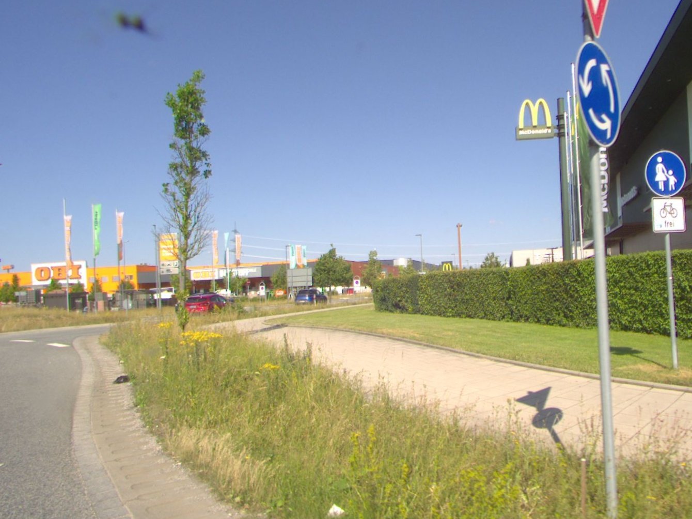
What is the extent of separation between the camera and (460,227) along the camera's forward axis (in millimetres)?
39568

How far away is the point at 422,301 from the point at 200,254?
9.55 metres

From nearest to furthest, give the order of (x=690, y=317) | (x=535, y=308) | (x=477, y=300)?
(x=690, y=317) → (x=535, y=308) → (x=477, y=300)

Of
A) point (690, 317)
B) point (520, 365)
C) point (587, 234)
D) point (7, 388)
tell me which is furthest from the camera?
point (587, 234)

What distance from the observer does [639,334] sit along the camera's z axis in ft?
33.6

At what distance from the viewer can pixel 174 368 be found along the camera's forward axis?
7924mm

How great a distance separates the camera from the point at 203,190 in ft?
40.7

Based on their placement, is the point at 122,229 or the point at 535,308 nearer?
the point at 535,308

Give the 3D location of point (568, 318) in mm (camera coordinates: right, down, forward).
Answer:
(5675, 1458, 12327)

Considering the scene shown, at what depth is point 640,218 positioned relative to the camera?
1175 inches

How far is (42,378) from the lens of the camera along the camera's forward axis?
878 centimetres

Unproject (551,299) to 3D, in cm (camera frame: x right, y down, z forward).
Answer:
(540, 102, 1275)

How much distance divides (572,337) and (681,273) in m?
2.46

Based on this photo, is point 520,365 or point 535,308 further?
point 535,308

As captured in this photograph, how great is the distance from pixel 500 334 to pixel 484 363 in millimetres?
3795

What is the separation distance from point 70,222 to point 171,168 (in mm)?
37118

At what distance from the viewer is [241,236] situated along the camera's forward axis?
247ft

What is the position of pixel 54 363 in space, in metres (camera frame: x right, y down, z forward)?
(-5.68, 1.98, 10.69)

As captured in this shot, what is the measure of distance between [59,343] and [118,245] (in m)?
38.4

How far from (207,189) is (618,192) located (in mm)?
34301

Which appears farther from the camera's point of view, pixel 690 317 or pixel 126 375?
pixel 690 317

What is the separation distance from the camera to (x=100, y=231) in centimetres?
4748

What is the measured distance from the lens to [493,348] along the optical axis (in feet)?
30.9
